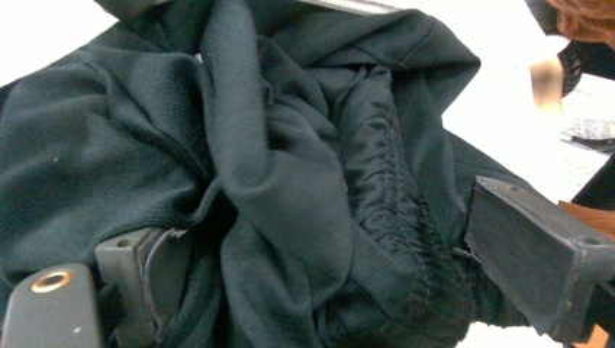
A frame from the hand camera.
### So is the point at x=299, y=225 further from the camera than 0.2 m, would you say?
No.

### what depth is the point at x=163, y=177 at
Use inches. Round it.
3 in.

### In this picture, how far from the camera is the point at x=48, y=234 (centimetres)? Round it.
7 cm.

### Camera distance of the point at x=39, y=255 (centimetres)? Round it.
7 cm.

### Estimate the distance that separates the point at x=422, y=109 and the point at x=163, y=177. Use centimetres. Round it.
11 cm.

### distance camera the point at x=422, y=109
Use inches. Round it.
6 in.

